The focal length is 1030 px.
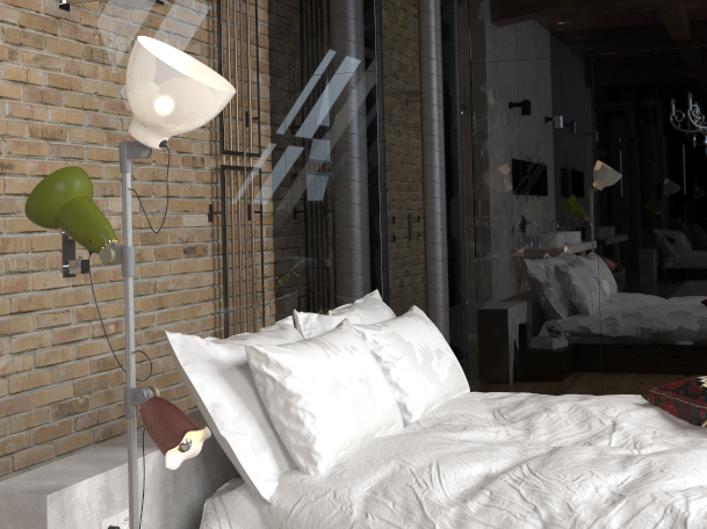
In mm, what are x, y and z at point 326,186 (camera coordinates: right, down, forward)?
(-117, -348, 4559)

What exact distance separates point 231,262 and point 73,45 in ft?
3.59

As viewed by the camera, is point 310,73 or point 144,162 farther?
point 310,73

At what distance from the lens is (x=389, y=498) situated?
2.82m

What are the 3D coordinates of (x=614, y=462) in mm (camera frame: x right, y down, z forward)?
(755, 571, 2974)

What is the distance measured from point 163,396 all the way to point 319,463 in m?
0.66

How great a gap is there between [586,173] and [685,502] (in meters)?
3.29

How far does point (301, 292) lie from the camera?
14.1 feet

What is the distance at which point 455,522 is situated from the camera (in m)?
2.71

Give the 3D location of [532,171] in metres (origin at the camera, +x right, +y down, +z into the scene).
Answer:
(1.01, -0.53, 5.77)

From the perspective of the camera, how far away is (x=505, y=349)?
5.89 metres

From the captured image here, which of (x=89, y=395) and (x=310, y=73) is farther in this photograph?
(x=310, y=73)

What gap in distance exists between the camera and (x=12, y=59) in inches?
106

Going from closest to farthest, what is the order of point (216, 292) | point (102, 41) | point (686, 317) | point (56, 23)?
point (56, 23), point (102, 41), point (216, 292), point (686, 317)

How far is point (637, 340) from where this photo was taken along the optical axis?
5.60 metres

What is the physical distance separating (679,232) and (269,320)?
256cm

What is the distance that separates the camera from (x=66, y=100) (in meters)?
2.90

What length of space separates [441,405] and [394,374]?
28cm

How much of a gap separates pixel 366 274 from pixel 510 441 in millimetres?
1716

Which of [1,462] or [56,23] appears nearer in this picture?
[1,462]

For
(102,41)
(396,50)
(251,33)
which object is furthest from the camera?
(396,50)

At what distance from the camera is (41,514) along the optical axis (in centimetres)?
253

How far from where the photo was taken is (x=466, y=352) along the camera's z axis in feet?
19.6
